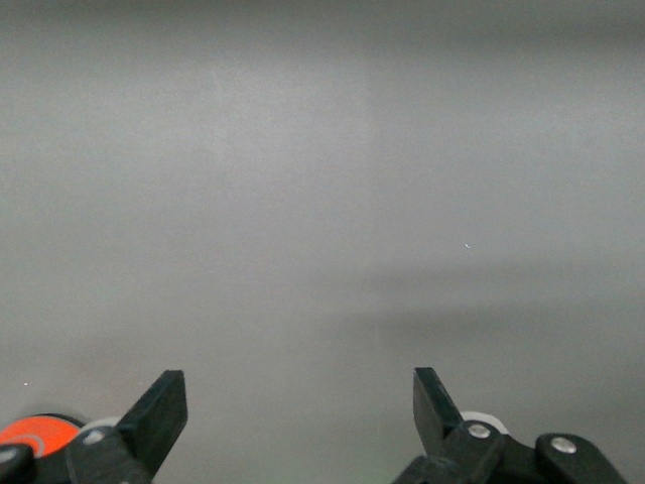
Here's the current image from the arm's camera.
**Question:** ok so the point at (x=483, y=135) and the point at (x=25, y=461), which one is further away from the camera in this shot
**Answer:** The point at (x=483, y=135)

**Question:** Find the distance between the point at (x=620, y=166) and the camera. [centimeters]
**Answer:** 54.9 cm

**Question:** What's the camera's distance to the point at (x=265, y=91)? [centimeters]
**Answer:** 53.5 cm

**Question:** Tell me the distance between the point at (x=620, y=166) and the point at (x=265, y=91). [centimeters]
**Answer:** 51.1 cm

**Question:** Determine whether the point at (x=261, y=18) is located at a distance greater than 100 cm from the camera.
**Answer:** No

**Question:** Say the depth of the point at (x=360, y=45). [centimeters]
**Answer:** 52.4 cm

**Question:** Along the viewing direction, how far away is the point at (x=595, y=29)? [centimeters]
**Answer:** 51.8 cm

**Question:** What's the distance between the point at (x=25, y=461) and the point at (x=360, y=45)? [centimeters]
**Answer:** 54.9 cm

